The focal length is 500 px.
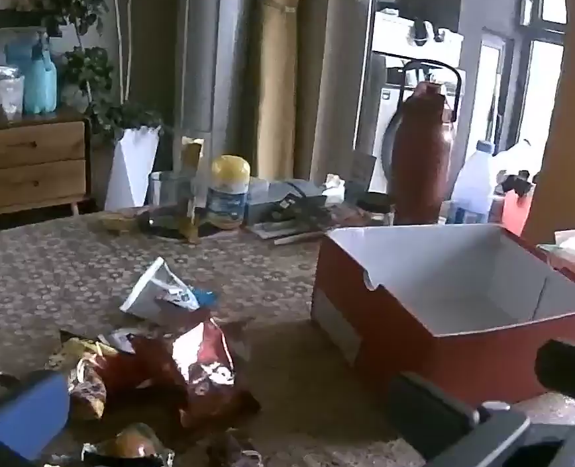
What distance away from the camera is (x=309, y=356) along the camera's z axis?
49.8 centimetres

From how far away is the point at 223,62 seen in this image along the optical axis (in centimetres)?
183.2

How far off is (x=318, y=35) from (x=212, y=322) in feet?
5.314

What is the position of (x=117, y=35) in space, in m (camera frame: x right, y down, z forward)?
(-0.652, -0.797, 1.768)

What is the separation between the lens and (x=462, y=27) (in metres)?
2.270

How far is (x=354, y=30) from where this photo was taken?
1.744 metres

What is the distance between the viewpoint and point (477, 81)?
250.8 cm

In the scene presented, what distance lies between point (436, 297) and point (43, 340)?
48.0 centimetres

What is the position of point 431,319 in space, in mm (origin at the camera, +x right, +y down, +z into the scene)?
(180, 104, 591)

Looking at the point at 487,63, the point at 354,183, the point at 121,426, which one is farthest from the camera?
the point at 487,63

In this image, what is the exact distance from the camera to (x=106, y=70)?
5.845 feet

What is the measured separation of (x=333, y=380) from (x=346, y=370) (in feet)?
0.069

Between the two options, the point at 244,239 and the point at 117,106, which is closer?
the point at 244,239

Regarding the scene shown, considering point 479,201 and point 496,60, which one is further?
point 496,60

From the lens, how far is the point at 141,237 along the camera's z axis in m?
0.726

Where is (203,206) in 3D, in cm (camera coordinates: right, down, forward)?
(-13.5, -4.5, 78.6)

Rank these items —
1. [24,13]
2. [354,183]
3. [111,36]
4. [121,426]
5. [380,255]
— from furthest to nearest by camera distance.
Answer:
[111,36]
[24,13]
[354,183]
[380,255]
[121,426]

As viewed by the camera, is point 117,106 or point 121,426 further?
point 117,106

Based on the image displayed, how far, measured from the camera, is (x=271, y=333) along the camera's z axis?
0.531 meters

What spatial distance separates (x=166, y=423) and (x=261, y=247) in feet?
1.275

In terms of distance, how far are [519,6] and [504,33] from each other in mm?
233

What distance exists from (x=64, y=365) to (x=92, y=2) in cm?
170.0

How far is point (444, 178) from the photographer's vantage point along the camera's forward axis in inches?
31.53
